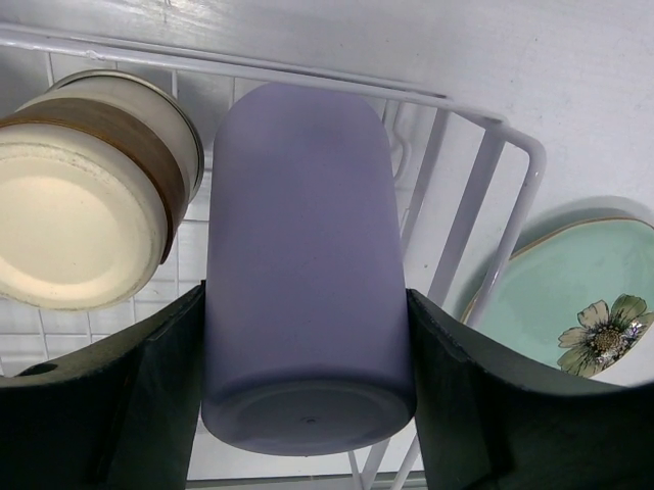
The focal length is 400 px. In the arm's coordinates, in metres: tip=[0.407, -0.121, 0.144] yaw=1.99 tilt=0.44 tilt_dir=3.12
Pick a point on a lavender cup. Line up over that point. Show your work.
Lavender cup: at (307, 265)
Where the gripper would land: (309, 295)
Offset right in the image ≈ -0.004 m
Offset up in the image ≈ 0.028 m
Image right, in the arm's axes = (cos(yaw), sin(yaw)) = (cos(1.99), sin(1.99)) = (-0.407, 0.913)
Image up, in the arm's axes = (-sin(yaw), cos(yaw)) = (-0.913, -0.407)
Move = offset right × image right + offset up × image up = -0.004 × (-0.407, 0.913) + 0.028 × (-0.913, -0.407) = (-0.024, -0.015) m
Target = tip + move = (0.407, -0.121) + (-0.024, -0.015) = (0.383, -0.136) m
Length of the move = √((-0.024)² + (-0.015)²) = 0.028 m
Lined up already (within 0.02 m)? 0.028 ≥ 0.02, so no
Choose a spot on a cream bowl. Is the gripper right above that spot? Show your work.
Cream bowl: at (77, 219)
Where the gripper would land: (309, 295)
Offset right in the image ≈ -0.071 m
Offset up in the image ≈ 0.036 m
Image right, in the arm's axes = (cos(yaw), sin(yaw)) = (cos(1.99), sin(1.99)) = (-0.407, 0.913)
Image up, in the arm's axes = (-sin(yaw), cos(yaw)) = (-0.913, -0.407)
Move = offset right × image right + offset up × image up = -0.071 × (-0.407, 0.913) + 0.036 × (-0.913, -0.407) = (-0.004, -0.079) m
Target = tip + move = (0.407, -0.121) + (-0.004, -0.079) = (0.403, -0.200) m
Length of the move = √((-0.004)² + (-0.079)²) = 0.079 m
Lined up (within 0.02 m)? 0.079 ≥ 0.02, so no
